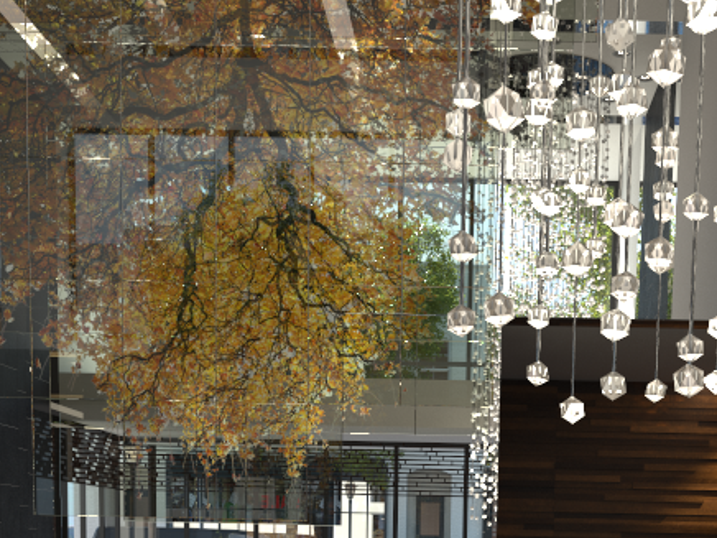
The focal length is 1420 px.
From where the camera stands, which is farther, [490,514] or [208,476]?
[490,514]

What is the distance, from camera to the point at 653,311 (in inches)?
315

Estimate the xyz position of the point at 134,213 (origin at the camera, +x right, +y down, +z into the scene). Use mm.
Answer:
(-1076, -241, 7356)

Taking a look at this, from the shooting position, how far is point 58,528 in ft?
26.4

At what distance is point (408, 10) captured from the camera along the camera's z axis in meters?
7.42

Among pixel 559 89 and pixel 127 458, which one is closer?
pixel 127 458

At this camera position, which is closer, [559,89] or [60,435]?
[60,435]

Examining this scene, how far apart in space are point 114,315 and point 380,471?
1.69 m

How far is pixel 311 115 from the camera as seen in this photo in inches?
290

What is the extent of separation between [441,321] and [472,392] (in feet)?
1.21

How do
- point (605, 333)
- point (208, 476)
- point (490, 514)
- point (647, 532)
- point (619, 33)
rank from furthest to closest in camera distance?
point (647, 532) > point (490, 514) > point (208, 476) > point (605, 333) > point (619, 33)

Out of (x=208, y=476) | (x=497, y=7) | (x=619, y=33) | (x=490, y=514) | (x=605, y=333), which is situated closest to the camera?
(x=497, y=7)

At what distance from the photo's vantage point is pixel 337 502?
7.94 meters

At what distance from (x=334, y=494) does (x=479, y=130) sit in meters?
2.07

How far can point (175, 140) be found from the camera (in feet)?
24.3

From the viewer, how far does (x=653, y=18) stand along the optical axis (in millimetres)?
8276

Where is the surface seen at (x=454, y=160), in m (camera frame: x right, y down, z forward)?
(0.13, -0.14, 2.00)

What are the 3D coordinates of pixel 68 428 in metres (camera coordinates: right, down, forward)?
(-1.43, 0.76, 7.19)

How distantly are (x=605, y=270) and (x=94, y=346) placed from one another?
2.78 m

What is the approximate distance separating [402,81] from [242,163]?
852 mm

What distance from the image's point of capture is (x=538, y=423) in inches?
427

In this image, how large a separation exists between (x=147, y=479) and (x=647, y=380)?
15.9ft

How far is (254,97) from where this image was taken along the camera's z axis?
741 cm
